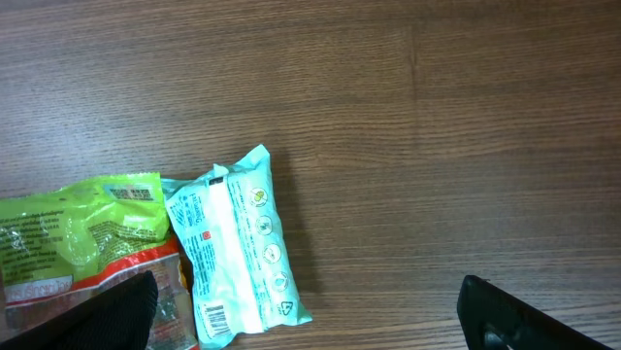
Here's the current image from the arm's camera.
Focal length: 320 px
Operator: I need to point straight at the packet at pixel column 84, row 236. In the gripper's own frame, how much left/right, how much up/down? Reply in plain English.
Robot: The in-plane displacement from the gripper axis to the packet at pixel column 84, row 236 amounts to 0.162 metres to the left and 0.064 metres down.
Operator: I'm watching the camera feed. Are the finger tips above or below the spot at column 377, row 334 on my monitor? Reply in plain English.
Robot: The finger tips appear above the spot at column 377, row 334 in the 2D image.
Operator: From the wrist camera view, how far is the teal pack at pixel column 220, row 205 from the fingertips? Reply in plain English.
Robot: Close to 0.126 metres.
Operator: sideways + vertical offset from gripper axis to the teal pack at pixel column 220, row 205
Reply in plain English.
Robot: You'd move 0.058 metres to the left and 0.033 metres down.
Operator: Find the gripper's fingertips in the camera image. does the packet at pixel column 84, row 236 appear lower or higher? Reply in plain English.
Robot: In the camera image, the packet at pixel column 84, row 236 appears higher than the gripper's fingertips.
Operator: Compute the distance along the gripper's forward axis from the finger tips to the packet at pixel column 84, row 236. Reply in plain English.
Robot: 0.113 metres ahead.
